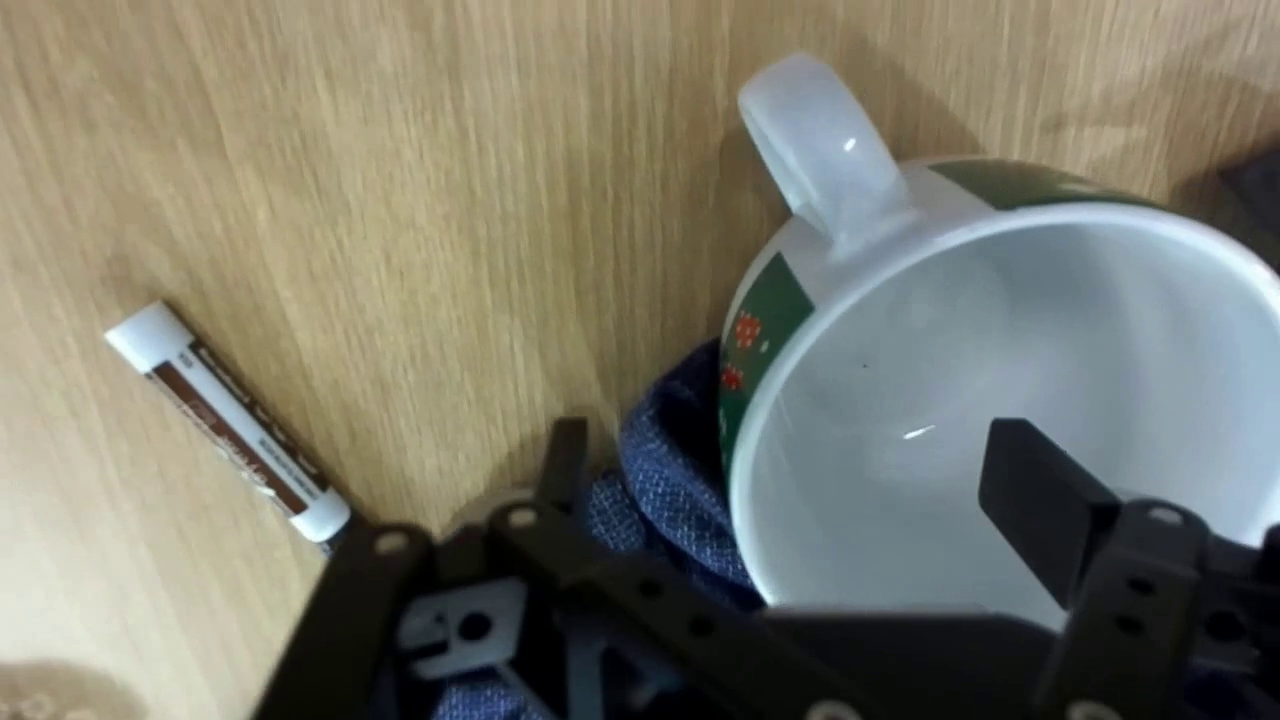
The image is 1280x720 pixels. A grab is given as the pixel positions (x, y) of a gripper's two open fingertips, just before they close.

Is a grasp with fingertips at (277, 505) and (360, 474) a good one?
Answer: Yes

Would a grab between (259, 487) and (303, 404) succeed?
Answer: Yes

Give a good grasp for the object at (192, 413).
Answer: [[204, 450], [304, 394]]

